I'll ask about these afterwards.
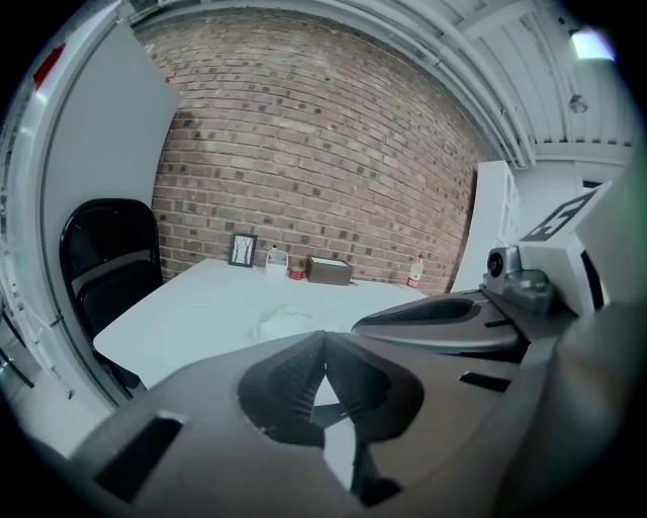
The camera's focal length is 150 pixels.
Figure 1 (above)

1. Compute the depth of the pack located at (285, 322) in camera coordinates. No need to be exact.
Approx. 11 in
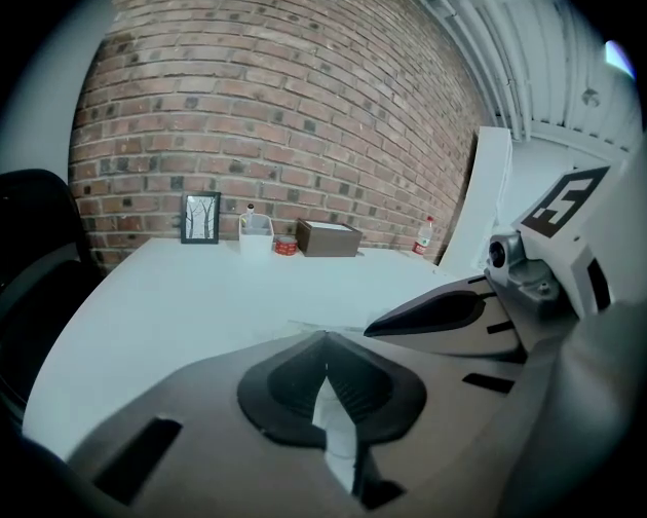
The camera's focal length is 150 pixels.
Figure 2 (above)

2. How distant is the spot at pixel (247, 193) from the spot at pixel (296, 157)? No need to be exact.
Approx. 7 in
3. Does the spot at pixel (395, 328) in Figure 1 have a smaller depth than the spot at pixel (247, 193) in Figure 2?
Yes
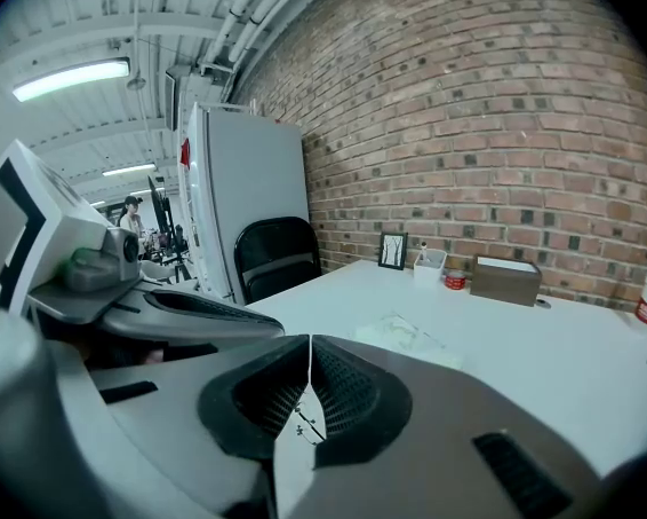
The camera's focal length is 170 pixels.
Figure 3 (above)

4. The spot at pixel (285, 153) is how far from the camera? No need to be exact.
Approx. 30 in
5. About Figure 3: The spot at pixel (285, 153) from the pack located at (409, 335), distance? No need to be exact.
Approx. 36 in
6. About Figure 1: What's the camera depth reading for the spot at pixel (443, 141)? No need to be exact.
Approx. 31 in
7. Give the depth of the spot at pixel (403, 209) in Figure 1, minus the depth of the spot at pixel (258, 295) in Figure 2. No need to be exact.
22 in
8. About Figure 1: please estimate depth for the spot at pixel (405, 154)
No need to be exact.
Approx. 30 in
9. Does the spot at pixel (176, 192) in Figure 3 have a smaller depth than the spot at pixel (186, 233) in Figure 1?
No
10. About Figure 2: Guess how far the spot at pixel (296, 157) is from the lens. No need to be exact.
Approx. 17 in
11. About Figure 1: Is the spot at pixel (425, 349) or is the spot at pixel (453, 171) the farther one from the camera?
The spot at pixel (453, 171)
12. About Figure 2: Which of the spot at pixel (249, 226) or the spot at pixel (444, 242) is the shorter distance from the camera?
The spot at pixel (249, 226)
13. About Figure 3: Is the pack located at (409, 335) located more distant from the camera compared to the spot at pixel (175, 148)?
No
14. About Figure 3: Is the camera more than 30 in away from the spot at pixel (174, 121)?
Yes
